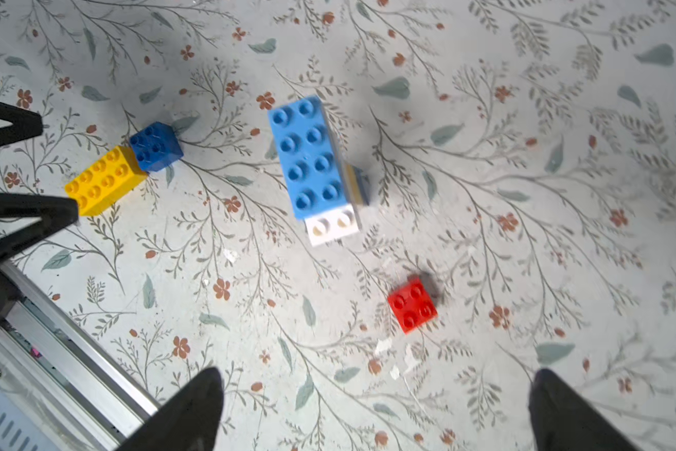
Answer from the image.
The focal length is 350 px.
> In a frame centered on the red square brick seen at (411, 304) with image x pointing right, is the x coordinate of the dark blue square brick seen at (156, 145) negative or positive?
Negative.
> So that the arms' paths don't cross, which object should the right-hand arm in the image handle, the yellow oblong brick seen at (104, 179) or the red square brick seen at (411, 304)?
The red square brick.
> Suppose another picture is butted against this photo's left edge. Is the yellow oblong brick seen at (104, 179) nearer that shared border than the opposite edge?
Yes.
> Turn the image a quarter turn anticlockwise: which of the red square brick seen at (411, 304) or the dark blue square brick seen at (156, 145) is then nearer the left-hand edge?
The dark blue square brick.
